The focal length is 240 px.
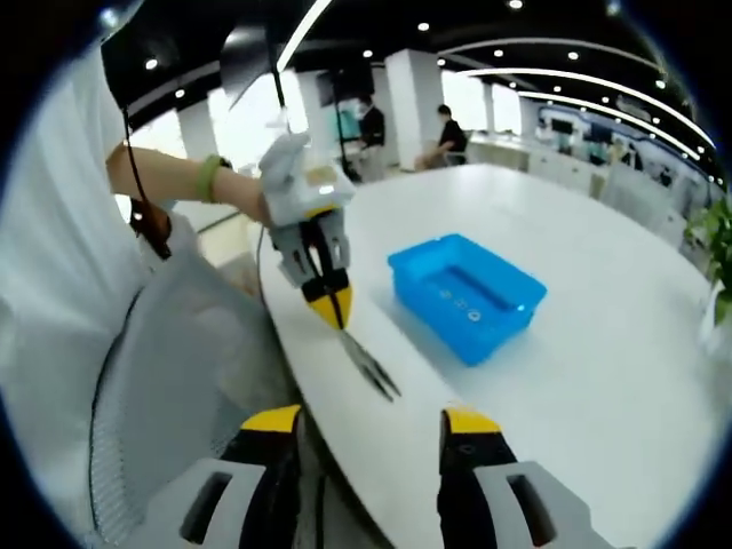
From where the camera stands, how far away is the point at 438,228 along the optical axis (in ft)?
1.572

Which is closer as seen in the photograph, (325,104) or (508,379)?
(508,379)

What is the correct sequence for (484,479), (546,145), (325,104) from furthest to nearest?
(546,145), (325,104), (484,479)

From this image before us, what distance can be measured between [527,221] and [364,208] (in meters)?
0.426

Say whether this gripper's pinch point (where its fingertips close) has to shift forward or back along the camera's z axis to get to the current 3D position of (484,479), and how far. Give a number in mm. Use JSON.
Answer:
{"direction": "back", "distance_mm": 78}

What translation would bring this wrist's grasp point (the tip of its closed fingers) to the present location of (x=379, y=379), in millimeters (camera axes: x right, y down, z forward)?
(5, 26, 107)

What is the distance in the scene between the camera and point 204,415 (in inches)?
6.68

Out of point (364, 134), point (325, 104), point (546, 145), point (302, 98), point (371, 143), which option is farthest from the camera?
point (546, 145)

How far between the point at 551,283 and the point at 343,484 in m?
0.382

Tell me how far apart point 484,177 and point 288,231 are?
0.884 m

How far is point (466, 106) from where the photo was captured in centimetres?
373.3

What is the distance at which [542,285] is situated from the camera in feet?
0.727

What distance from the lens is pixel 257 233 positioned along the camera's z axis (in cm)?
61.9

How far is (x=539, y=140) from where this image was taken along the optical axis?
3.421m

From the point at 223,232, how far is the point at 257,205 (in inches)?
142.21

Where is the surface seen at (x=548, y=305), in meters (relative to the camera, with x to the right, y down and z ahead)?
(0.246, 0.019, 0.269)

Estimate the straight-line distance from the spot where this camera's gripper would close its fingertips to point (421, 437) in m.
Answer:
0.093

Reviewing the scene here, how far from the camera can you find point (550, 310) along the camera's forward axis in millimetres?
262

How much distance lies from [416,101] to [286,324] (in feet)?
12.849

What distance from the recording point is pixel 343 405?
0.702ft

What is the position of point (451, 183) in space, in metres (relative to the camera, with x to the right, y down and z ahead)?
(0.285, -0.381, 0.757)

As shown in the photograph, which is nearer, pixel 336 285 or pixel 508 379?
pixel 508 379

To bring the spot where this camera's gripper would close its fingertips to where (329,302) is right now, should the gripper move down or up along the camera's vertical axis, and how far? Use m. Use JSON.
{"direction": "up", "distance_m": 0.050}

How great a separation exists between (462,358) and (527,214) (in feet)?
1.613

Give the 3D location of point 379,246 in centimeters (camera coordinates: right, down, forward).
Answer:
(1.7, -8.5, 44.5)

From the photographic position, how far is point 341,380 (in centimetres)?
23.7

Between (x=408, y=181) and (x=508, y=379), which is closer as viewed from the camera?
(x=508, y=379)
